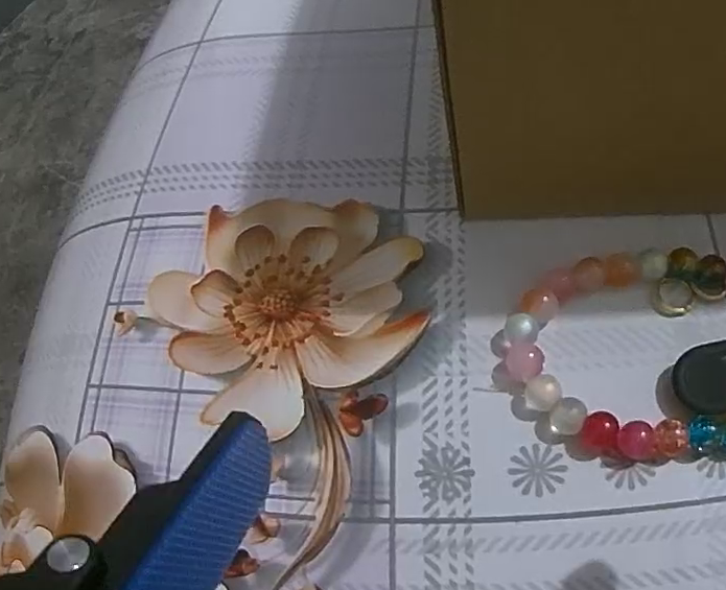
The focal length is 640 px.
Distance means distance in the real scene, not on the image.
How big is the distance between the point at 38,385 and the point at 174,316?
0.058 meters

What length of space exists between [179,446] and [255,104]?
0.427 ft

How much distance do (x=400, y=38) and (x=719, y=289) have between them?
0.517 ft

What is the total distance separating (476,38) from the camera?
132mm

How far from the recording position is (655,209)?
17.9 cm

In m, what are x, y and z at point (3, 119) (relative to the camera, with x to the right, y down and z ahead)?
(-0.695, -0.301, 1.045)

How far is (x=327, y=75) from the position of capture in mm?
239

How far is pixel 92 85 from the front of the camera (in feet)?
3.356

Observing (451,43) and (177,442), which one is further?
(177,442)

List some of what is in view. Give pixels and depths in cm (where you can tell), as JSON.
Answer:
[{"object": "floral table", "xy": [314, 126], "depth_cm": 22.6}, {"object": "colourful bead necklace", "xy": [571, 379]}, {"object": "small gold ring", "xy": [674, 299]}]

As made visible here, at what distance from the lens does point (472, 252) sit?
0.189 meters

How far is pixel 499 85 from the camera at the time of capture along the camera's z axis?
14.4 cm

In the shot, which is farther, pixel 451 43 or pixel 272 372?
pixel 272 372

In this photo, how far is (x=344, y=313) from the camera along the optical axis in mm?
187

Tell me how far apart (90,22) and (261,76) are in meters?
1.127

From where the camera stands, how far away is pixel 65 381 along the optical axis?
19.3cm

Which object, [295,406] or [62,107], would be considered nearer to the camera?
[295,406]

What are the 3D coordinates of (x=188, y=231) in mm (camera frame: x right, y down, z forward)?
(-59, -20, 212)
